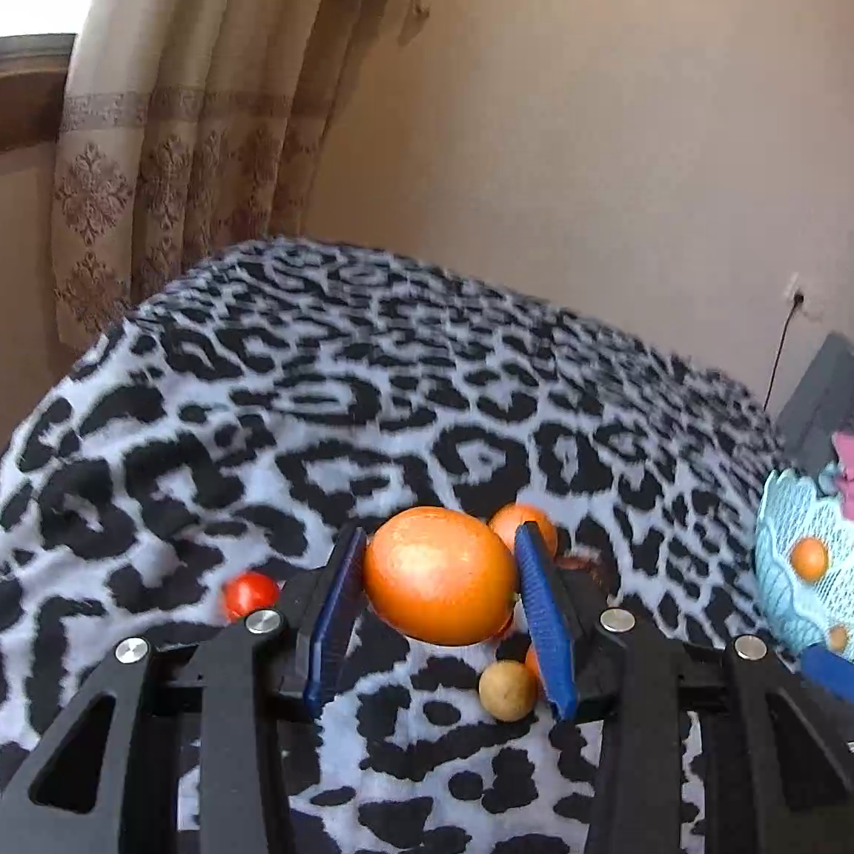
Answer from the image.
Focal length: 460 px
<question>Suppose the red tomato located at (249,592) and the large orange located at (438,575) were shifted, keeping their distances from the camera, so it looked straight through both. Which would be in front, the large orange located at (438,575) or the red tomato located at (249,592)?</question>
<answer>the large orange</answer>
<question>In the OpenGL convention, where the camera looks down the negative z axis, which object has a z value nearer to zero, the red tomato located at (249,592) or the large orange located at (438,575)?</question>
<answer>the large orange</answer>
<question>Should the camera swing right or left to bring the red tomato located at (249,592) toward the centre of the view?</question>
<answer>left</answer>
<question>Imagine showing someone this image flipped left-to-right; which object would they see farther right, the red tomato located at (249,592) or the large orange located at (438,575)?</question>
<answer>the red tomato</answer>
